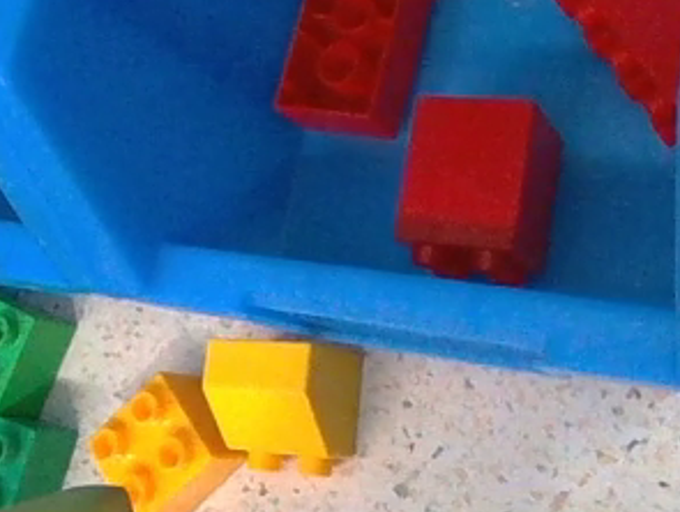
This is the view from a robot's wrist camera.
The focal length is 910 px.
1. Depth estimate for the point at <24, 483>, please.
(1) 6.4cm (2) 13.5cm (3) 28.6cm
3
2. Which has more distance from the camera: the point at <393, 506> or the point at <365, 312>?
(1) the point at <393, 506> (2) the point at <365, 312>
1
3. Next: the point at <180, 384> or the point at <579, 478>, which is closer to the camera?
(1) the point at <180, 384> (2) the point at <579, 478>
2
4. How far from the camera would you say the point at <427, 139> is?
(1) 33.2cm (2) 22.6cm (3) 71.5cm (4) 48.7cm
2
